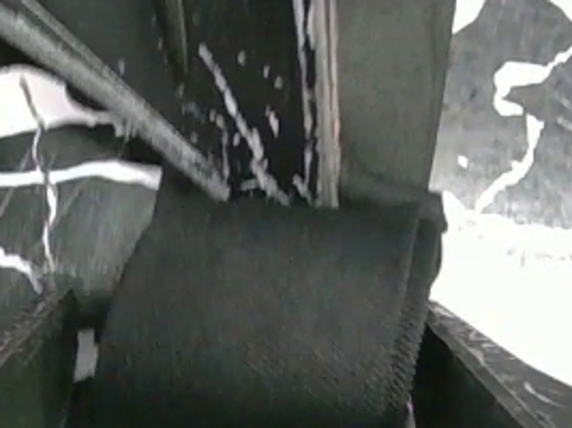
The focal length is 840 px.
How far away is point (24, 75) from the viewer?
158 millimetres

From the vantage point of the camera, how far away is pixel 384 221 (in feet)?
0.431

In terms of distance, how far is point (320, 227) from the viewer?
0.131 meters

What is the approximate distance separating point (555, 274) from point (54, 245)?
0.096 metres

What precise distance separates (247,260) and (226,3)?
39 millimetres

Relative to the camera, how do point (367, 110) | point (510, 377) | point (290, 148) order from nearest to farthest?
point (510, 377) → point (290, 148) → point (367, 110)

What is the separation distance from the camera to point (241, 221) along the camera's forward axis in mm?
133

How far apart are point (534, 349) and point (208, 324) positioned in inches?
2.72

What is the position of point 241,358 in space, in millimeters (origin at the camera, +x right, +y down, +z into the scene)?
(-7, 21, 122)

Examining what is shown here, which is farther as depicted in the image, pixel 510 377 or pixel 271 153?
pixel 271 153

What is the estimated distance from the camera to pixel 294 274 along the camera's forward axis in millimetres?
127

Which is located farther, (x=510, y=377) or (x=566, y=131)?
(x=566, y=131)

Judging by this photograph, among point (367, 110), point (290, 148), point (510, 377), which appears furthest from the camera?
point (367, 110)

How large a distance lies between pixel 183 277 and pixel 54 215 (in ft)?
0.128

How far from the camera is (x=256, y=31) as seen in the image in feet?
0.386

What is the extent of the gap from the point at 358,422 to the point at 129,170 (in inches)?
2.64

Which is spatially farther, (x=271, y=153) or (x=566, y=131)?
(x=566, y=131)

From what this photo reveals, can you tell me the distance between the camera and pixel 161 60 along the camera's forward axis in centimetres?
12.4

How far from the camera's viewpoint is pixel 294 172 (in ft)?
0.438

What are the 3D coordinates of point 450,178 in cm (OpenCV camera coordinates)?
(3.2, -0.7, 16.4)

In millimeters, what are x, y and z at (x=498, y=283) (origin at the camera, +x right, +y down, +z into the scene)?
(40, 13, 162)

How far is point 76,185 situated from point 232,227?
0.040 meters

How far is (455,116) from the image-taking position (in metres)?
0.166
